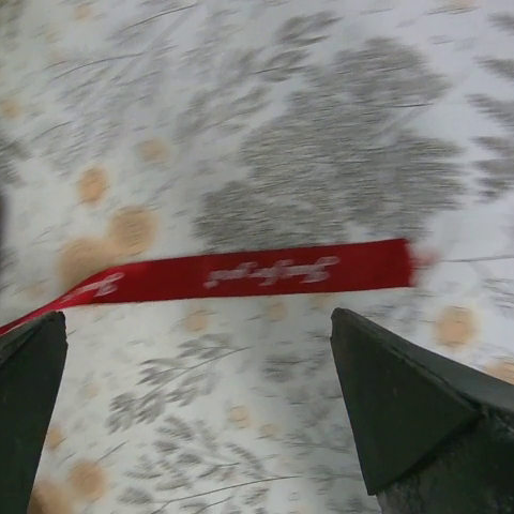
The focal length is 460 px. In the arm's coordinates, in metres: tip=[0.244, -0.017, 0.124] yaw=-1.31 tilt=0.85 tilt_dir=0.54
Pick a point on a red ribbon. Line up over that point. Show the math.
Red ribbon: pixel (338, 268)
Spot straight below the gripper: (264, 279)
Gap right in the picture ≈ 0.040 m
Gap up in the picture ≈ 0.008 m
Picture right, in the arm's axes = (cos(yaw), sin(yaw)) = (cos(-1.31), sin(-1.31)) = (0.258, -0.966)
Picture up, in the arm's axes = (-sin(yaw), cos(yaw)) = (0.966, 0.258)
Move = gap right · picture right + gap up · picture up = 0.040 · (0.258, -0.966) + 0.008 · (0.966, 0.258) = (0.018, -0.037) m
Target = tip + move = (0.244, -0.017) + (0.018, -0.037) = (0.262, -0.054) m
Length of the move = √(0.018² + (-0.037)²) = 0.041 m
Already lined up (within 0.02 m)? 0.041 ≥ 0.02, so no
